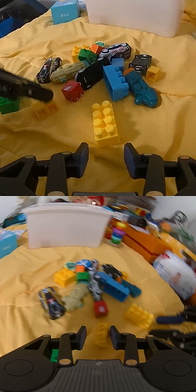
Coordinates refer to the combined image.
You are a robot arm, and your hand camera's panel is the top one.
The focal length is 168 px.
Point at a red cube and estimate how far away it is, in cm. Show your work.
Pixel: (72, 91)
Edge pixels: (65, 98), (80, 83)
Apparent size = sqrt((80 - 65)**2 + (98 - 83)**2) = 21 px
True size ~ 3.0 cm
Distance = focal length * true size / apparent size = 168 * 3.0 / 21 = 24.0 cm
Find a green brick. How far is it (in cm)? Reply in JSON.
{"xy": [8, 105], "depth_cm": 22.1}
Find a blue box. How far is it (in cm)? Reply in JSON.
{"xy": [65, 11], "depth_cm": 43.9}
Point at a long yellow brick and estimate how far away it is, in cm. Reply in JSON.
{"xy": [105, 123], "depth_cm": 18.2}
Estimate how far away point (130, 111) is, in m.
0.212
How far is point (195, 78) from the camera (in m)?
0.237
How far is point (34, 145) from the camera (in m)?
0.185
